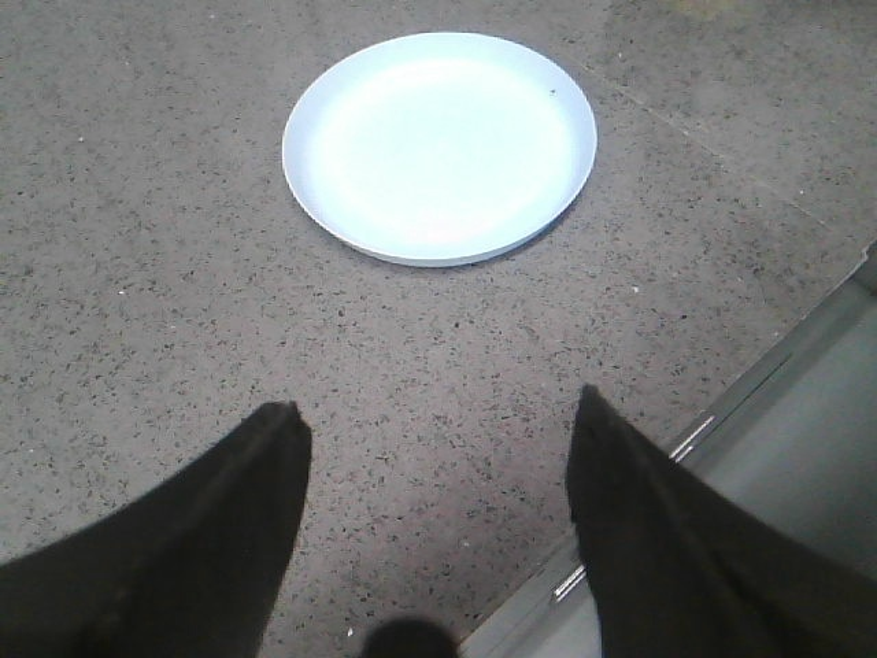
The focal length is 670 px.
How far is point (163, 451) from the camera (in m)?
0.319
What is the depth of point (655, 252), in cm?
36.4
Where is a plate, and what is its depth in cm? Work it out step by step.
Pixel: (436, 147)
Opposite edges: (282, 149), (595, 149)
Size in pixels = 595 − 282 = 313 px
True size ≈ 18.1 cm
Depth = focal length × true size ÷ size in pixels = 670 × 18.1 ÷ 313 = 38.7 cm
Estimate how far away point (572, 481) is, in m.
0.122
